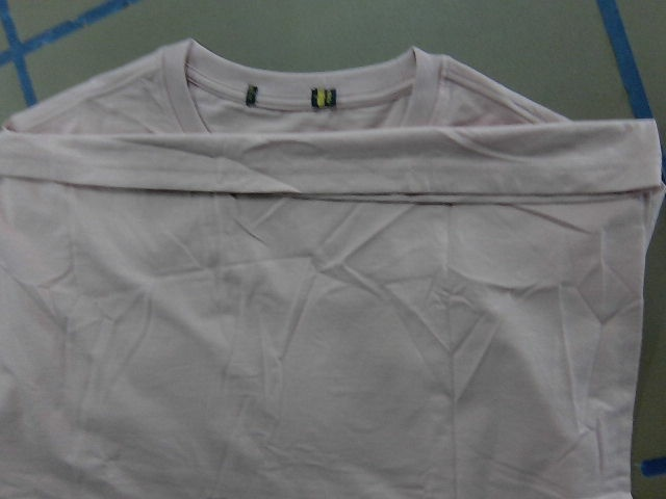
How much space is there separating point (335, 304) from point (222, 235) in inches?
3.67

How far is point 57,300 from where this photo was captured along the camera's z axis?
360mm

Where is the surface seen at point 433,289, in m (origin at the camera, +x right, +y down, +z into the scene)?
(0.064, 0.027, 0.310)

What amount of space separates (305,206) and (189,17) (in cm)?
15.6

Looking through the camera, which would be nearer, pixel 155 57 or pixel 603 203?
pixel 603 203

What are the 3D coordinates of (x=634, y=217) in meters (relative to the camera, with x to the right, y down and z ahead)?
(0.178, -0.018, 0.285)

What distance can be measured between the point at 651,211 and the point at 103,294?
1.210 ft

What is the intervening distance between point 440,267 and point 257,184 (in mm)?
134

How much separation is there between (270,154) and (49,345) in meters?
0.222

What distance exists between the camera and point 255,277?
0.333m

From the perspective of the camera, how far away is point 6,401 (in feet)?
1.198

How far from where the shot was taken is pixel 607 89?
0.288 meters

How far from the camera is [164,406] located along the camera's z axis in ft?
1.141

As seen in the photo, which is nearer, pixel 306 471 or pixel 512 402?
pixel 512 402

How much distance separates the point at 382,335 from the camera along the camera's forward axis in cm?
31.7

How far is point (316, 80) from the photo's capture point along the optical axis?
32.2cm

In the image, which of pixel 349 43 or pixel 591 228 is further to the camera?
pixel 349 43

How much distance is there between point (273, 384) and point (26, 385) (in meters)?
0.193

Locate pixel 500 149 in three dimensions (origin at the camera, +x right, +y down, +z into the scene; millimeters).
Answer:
(103, -62, 300)

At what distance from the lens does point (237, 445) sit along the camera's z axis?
0.339 meters

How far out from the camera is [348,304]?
0.322 m
